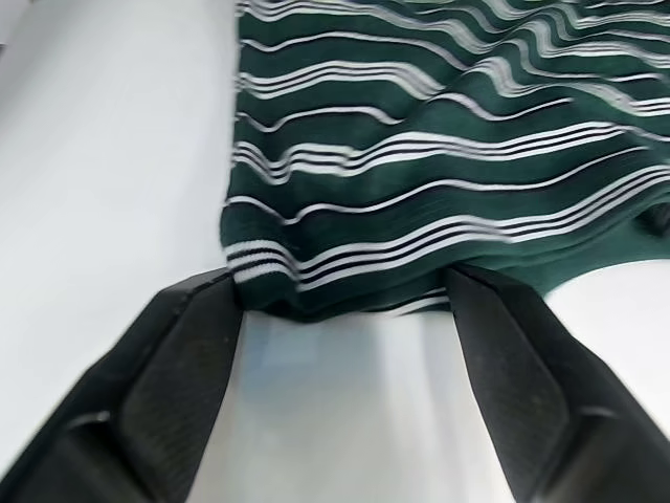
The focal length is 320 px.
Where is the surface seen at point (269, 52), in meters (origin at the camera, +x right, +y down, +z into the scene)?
(-0.027, -0.088, 0.131)

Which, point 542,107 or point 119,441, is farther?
point 542,107

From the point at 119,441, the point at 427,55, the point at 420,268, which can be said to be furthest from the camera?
the point at 427,55

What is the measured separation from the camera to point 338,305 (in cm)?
9.6

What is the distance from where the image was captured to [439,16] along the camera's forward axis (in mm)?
142

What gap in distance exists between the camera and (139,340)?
5.9 centimetres

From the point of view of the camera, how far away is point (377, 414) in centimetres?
9.5

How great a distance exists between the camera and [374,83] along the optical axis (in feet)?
0.41

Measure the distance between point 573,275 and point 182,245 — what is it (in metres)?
0.13

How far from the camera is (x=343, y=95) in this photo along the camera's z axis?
0.398 ft

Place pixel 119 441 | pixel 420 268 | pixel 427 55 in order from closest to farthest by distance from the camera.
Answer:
pixel 119 441 < pixel 420 268 < pixel 427 55

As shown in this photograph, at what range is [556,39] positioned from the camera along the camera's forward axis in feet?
0.47

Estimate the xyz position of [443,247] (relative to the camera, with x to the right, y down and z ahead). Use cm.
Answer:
(3.1, -0.5, 9.3)

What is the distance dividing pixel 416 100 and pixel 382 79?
1.6cm

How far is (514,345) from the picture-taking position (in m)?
0.06

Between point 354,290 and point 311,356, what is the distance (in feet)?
0.08

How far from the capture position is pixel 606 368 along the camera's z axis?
0.178 ft

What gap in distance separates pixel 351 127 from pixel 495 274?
0.234ft

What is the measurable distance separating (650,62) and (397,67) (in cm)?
11.2

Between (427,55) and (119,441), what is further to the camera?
(427,55)

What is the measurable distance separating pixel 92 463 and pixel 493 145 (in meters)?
0.14

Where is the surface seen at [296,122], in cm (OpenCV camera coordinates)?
(-1.4, -5.3, 11.8)
